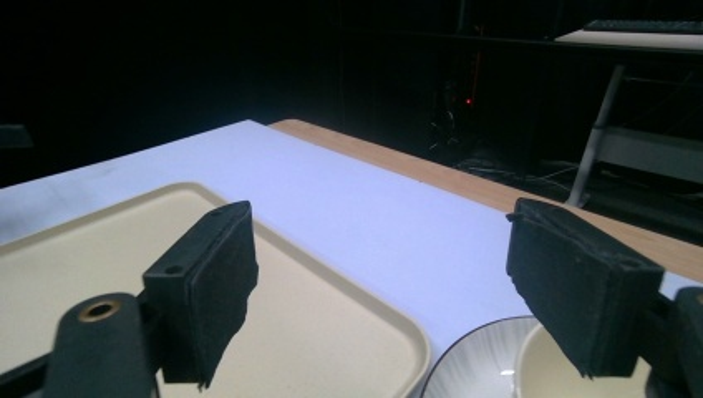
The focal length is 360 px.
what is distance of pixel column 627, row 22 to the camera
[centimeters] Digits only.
118.9
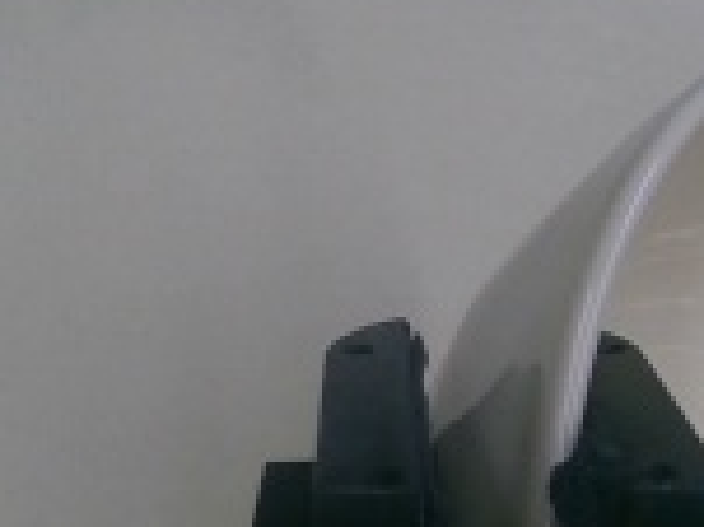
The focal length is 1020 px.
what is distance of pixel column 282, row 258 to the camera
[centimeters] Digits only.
26.5
